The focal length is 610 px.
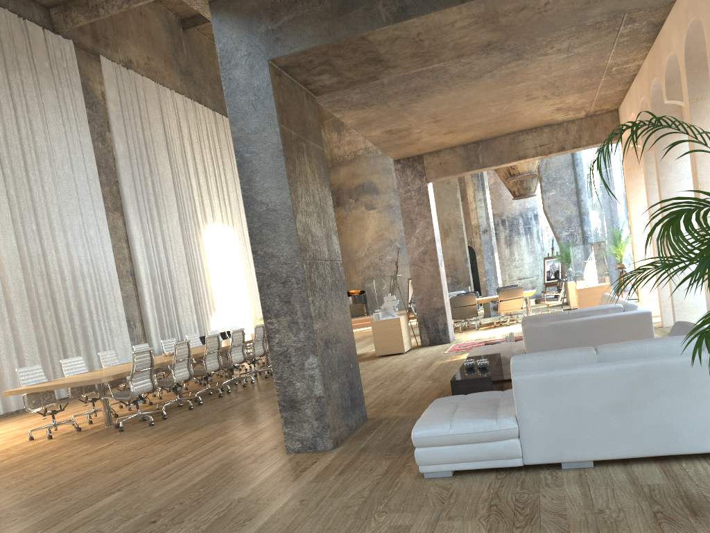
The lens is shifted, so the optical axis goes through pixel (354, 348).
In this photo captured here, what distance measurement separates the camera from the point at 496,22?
493 centimetres

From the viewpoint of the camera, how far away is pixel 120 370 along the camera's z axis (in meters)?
8.52

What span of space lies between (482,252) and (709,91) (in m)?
11.5

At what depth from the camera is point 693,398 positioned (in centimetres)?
352

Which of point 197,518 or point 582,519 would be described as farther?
point 197,518

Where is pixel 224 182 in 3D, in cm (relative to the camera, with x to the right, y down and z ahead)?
(-474, -605, 2211)

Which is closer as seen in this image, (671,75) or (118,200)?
(671,75)

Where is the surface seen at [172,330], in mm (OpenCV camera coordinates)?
(-5315, -533, 17794)

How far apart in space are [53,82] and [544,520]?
1580 centimetres

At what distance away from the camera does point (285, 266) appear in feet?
16.9

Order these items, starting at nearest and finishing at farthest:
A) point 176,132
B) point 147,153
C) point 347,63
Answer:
1. point 347,63
2. point 147,153
3. point 176,132

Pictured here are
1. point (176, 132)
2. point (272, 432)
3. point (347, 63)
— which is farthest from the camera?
point (176, 132)

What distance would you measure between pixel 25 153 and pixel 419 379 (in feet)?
34.8

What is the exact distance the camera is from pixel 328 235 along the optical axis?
586 centimetres

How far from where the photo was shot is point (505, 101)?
370 inches

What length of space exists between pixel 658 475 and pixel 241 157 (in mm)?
3917

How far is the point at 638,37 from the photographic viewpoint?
7.54 metres

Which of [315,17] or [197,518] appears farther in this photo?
[315,17]

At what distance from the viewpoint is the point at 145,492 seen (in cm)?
483

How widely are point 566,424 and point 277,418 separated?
13.4ft

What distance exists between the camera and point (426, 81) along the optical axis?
25.9ft

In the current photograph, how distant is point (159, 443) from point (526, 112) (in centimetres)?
793

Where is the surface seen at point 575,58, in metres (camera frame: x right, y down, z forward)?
(2.87, -3.78, 7.93)
